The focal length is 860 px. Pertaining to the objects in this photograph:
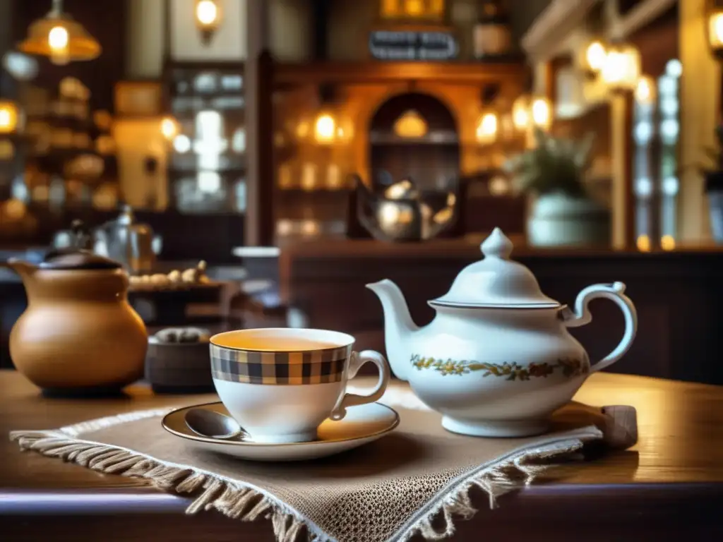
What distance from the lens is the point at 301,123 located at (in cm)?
755

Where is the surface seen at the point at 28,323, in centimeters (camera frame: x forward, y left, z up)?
(113, 44, -7)

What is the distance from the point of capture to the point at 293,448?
30.7 inches

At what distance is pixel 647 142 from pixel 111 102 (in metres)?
5.50

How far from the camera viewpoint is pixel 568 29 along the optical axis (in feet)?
23.7

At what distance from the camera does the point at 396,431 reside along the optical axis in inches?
37.3

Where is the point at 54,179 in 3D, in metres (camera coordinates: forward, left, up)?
(8.69, 3.12, 0.93)

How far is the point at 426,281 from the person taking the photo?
292 centimetres

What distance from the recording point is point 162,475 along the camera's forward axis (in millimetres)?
768

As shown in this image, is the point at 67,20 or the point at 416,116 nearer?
the point at 67,20

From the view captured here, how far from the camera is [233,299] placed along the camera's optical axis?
341 cm

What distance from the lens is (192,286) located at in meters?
2.10

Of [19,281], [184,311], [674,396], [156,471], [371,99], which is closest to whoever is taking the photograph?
[156,471]

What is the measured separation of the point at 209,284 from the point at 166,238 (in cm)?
497

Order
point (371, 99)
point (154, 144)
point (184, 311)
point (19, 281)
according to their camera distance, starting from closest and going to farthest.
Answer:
point (184, 311) < point (19, 281) < point (371, 99) < point (154, 144)

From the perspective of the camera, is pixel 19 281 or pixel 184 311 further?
pixel 19 281

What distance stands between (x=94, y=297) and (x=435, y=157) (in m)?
7.02

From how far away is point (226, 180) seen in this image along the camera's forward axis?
28.3 ft

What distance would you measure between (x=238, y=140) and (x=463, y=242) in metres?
5.77

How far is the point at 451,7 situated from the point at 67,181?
4.26m

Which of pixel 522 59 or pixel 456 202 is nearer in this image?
pixel 456 202

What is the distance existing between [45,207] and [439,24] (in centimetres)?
414

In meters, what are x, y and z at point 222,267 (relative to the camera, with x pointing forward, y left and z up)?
(6.87, 1.11, 0.03)
